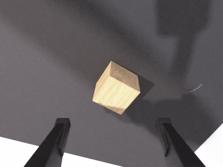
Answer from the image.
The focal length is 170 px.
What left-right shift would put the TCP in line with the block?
0.3 centimetres to the right
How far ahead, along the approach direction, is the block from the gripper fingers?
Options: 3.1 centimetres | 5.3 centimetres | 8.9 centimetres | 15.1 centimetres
3.1 centimetres
